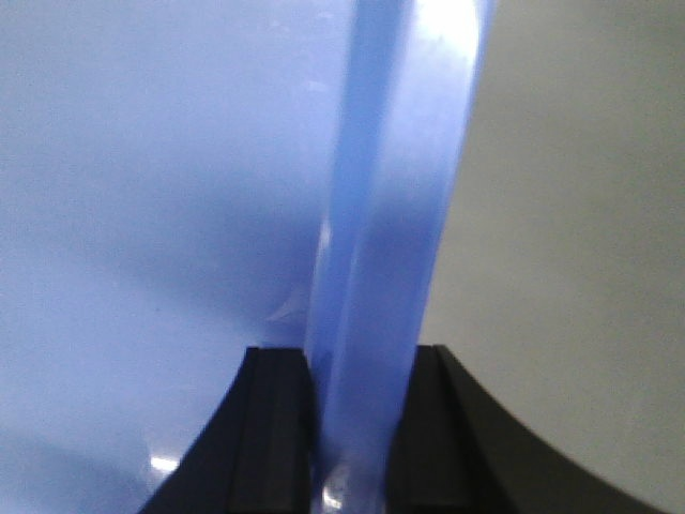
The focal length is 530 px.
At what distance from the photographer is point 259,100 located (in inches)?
5.48

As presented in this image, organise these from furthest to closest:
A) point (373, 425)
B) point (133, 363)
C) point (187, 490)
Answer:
point (133, 363)
point (373, 425)
point (187, 490)

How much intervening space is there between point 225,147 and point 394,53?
6.2cm

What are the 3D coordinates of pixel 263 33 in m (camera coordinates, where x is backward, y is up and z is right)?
(-0.134, 0.052, -0.020)

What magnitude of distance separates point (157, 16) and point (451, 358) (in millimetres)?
110

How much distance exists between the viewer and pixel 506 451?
0.072m

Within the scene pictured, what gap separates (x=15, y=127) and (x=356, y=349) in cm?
11.5

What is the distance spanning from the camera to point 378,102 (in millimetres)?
115

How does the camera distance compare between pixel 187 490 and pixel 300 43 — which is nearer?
pixel 187 490

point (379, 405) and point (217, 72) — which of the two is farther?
point (217, 72)

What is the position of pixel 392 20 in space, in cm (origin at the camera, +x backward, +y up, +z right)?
(-11.4, 4.7, 1.1)

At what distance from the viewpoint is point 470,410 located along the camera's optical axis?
0.082m

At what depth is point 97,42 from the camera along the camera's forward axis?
137mm

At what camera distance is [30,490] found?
16.9 cm

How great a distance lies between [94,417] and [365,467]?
10.7cm

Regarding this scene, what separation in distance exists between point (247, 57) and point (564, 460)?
114 millimetres

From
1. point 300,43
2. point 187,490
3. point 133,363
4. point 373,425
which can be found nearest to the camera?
point 187,490

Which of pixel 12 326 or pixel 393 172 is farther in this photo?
pixel 12 326

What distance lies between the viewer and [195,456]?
0.075 metres

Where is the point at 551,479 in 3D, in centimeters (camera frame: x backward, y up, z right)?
(-6.6, -3.0, 2.6)

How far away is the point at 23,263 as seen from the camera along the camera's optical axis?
0.492 feet

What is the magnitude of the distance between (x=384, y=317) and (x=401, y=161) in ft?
0.089

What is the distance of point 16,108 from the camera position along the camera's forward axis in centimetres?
14.1
